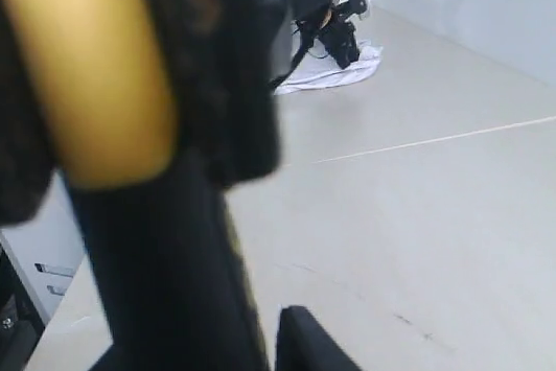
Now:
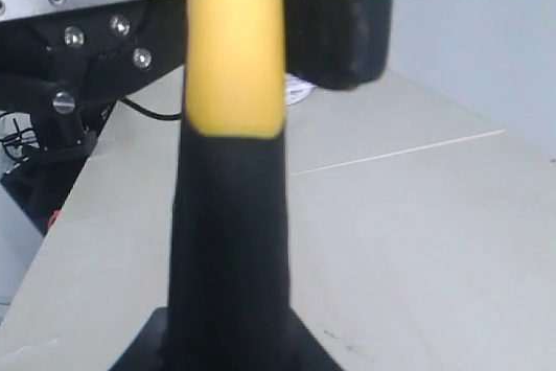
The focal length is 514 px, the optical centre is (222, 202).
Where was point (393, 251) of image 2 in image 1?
[475, 236]
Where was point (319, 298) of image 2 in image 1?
[391, 282]
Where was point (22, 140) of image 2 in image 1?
hidden
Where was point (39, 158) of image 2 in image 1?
hidden
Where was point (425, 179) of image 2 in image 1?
[511, 161]
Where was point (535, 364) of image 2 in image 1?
out of view
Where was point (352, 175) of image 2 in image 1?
[428, 155]
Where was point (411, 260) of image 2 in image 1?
[496, 247]
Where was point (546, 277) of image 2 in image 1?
out of view
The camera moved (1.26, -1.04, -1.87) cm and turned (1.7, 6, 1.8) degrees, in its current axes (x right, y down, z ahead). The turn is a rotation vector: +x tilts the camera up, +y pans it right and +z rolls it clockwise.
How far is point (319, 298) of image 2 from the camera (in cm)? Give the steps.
In image 1: (391, 282)
Lens distortion: small
Without the rotation = (391, 282) rotated by (-1.7, -6, -1.8) degrees = (336, 291)
Shift in x = 336 - 319 = 17 px
Pixels from centre = 336 - 222 = 114 px
Depth = (focal length × move right - pixels from centre × move ahead) / shift = (514 × 1.26 - 114 × (-1.87)) / 17 = (647.64 - (-213.18)) / 17 = 860.82 / 17 = 50.6 cm
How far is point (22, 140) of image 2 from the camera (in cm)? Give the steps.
In image 1: hidden, so can't triangulate
Depth ≈ 117.6 cm
